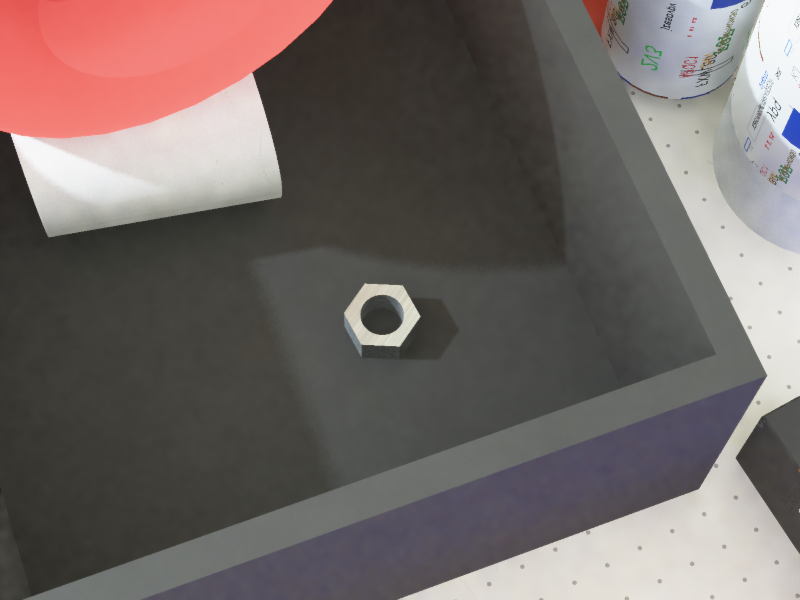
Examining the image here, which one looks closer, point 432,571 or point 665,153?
point 432,571

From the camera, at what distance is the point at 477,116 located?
0.687 metres

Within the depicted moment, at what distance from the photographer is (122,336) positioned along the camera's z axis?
645 millimetres

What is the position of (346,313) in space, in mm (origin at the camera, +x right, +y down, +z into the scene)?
(-21, 5, 636)

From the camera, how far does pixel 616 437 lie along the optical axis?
0.517 meters

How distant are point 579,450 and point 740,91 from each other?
0.189 metres

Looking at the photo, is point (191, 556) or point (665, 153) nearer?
point (191, 556)

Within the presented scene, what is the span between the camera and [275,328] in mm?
648

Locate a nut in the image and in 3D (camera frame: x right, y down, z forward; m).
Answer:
(382, 300), at (-0.007, 0.000, 0.644)

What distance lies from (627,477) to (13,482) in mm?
230

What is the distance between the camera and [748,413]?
2.100 feet

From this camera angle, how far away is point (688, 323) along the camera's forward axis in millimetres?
536

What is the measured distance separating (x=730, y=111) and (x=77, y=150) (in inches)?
10.00

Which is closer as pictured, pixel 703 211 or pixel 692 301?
pixel 692 301

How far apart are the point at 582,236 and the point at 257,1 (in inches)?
5.89

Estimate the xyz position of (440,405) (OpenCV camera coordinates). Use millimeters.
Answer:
(16, 41, 636)

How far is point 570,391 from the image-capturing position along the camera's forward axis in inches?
25.14

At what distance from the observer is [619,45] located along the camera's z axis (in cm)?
67.7
